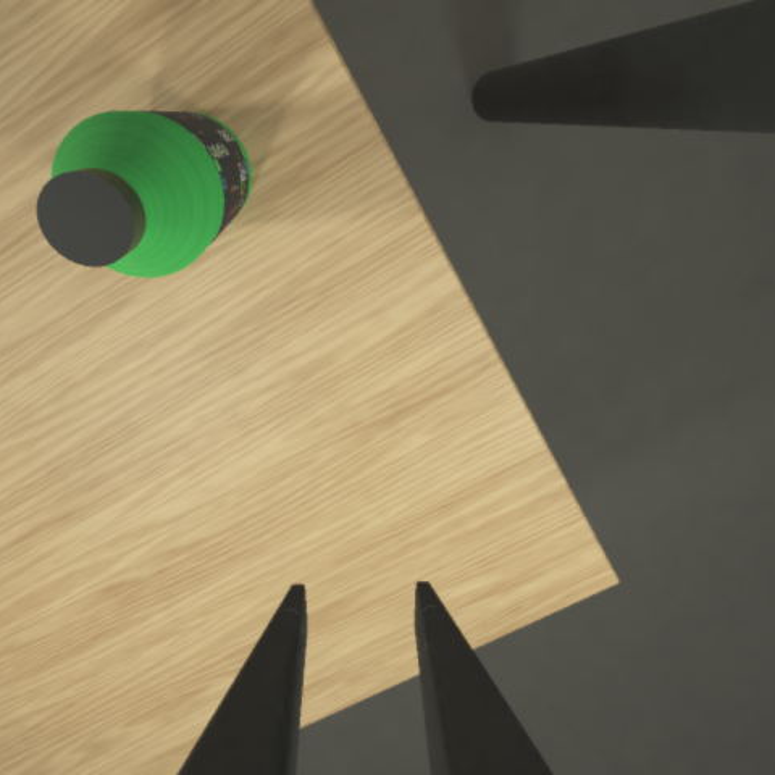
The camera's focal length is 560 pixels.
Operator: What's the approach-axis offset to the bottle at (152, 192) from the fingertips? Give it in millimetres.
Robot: 130 mm
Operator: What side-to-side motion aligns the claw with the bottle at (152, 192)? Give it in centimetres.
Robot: left 7.3 cm
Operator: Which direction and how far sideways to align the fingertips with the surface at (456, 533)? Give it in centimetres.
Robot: right 8.1 cm
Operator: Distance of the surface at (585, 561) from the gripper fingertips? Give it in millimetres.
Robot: 440 mm
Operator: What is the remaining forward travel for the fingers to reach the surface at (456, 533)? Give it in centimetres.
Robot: 29.1 cm
